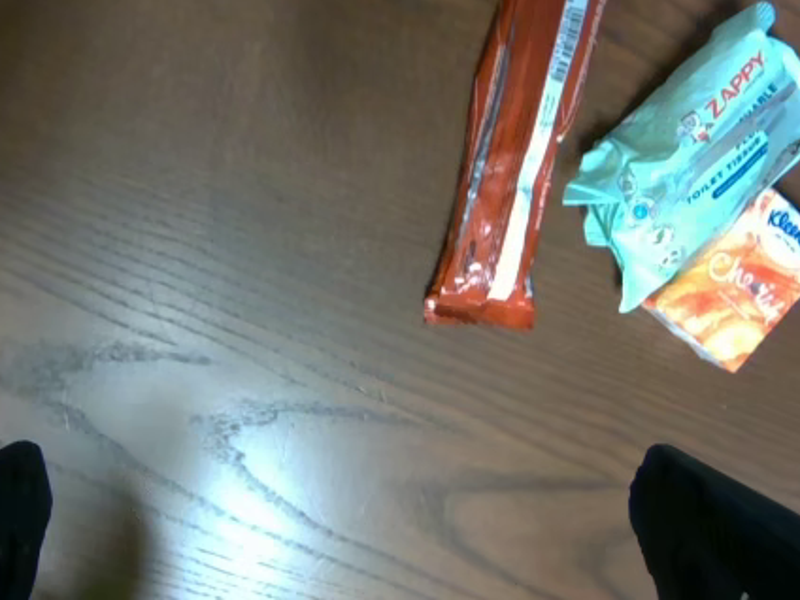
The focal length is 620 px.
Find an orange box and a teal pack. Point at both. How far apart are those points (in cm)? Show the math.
Orange box: at (721, 306), depth ≈ 27.4 cm
Teal pack: at (725, 127), depth ≈ 25.3 cm
Offset in the image plane ≈ 7.7 cm
Depth offset = 27.4 − 25.3 = 2.1 cm
Straight-line distance = √(offset in the image plane² + depth offset²) = √(7.7² + 2.1²) = 8.0 cm
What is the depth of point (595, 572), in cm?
33.0
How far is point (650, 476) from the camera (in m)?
0.09
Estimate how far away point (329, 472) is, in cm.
30.7
